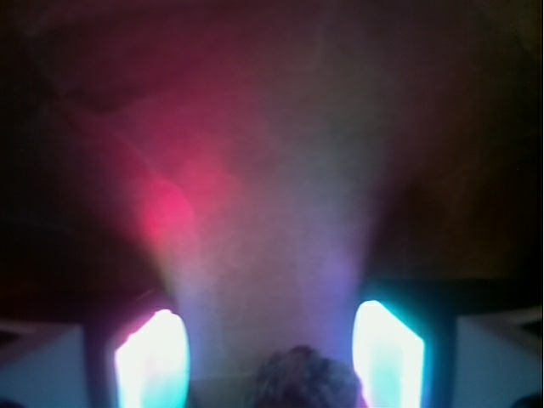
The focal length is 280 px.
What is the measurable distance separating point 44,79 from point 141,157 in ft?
0.12

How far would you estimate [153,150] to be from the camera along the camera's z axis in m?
0.08

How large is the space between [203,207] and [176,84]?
36 millimetres

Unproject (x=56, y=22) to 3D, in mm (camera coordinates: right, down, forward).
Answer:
(-58, -54, 73)

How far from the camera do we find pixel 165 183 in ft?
0.27

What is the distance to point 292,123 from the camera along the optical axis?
0.261 feet

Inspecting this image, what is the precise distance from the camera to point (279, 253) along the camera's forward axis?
0.281 ft

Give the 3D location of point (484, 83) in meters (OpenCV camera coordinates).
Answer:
(0.068, -0.037, 0.077)

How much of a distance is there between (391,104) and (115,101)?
7.9 centimetres

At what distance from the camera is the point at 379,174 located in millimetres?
82

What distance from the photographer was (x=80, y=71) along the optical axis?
0.251ft

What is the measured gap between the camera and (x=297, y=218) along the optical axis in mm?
84

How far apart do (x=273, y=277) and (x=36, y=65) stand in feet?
0.31

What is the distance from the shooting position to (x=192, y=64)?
0.08 m

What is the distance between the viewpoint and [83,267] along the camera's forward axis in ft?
0.28

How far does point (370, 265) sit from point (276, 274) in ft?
0.10

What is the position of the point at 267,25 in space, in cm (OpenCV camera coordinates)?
(0.2, -5.0, 7.4)
